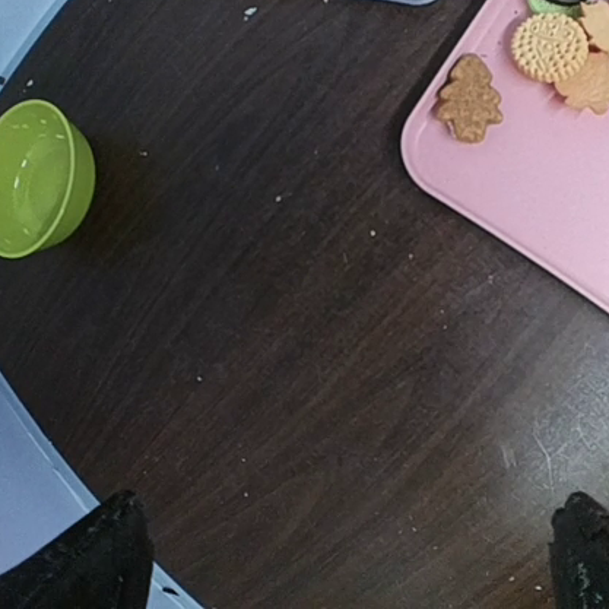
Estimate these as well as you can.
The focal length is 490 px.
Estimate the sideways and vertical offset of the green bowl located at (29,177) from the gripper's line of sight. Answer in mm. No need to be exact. 254 left, 20 up
